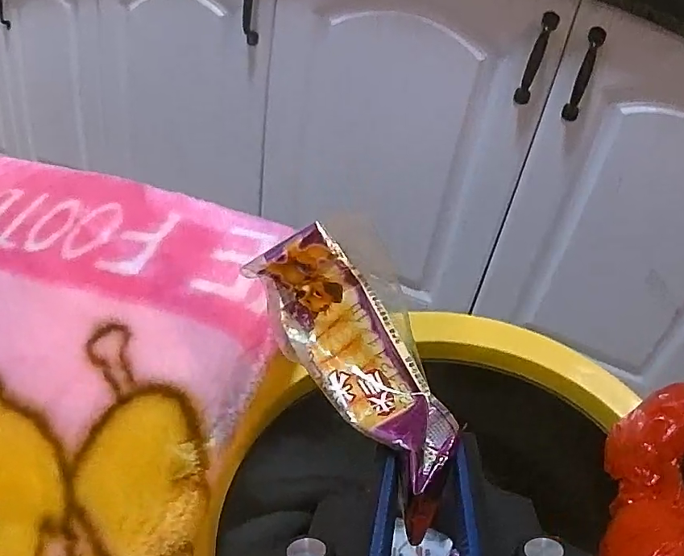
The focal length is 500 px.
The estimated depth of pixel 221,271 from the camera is 227 mm.
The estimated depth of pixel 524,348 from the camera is 273 mm.
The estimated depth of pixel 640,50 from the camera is 457 mm.
